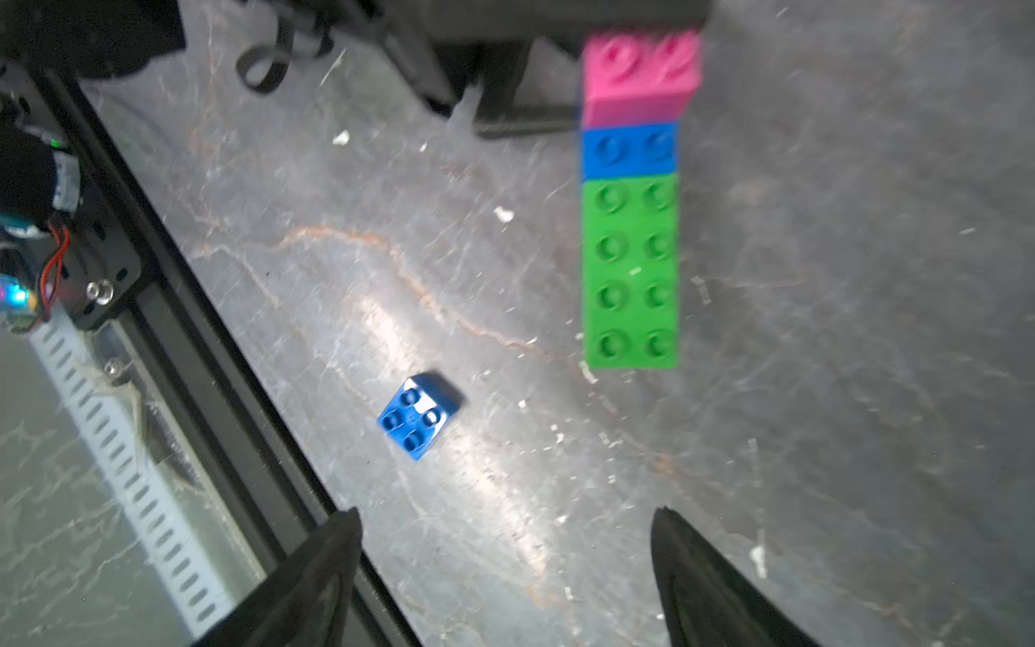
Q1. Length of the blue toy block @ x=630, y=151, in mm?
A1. 31 mm

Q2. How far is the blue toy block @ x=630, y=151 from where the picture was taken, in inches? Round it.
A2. 5 in

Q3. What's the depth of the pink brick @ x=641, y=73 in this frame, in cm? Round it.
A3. 11 cm

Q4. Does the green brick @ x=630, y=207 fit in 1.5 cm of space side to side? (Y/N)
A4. N

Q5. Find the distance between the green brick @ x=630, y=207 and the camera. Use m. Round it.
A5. 0.13 m

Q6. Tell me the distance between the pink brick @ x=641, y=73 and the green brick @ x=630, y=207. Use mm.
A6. 37 mm

